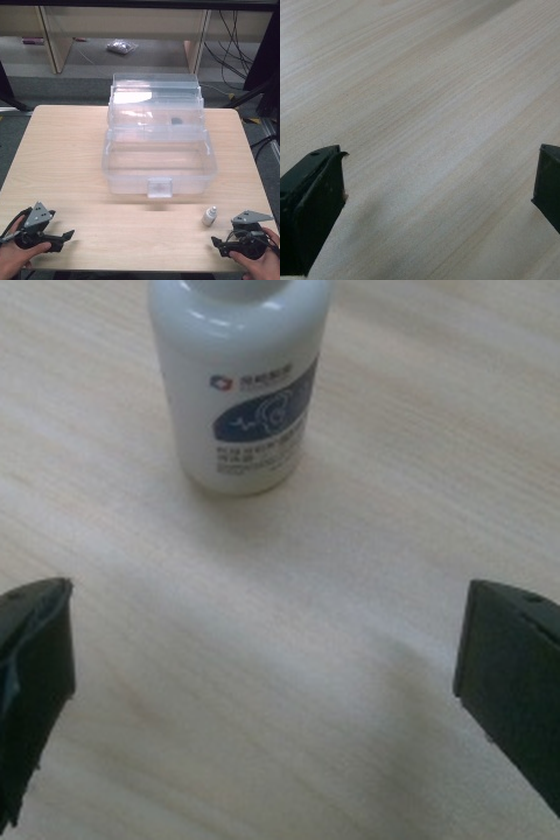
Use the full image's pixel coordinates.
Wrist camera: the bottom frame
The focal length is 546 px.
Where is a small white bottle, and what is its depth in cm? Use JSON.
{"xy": [243, 378], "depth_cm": 9.1}
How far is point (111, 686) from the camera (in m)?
0.122
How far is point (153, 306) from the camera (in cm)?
8.9
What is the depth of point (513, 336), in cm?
14.5
